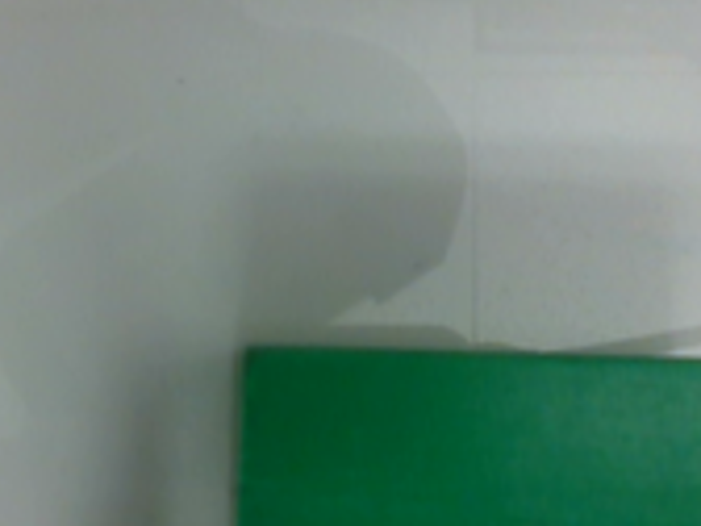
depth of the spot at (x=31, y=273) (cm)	17
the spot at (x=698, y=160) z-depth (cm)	18
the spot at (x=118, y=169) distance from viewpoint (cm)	17
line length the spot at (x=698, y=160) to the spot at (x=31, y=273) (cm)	9
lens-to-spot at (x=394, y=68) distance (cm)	18
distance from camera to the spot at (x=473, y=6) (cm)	18
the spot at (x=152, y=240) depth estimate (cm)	17
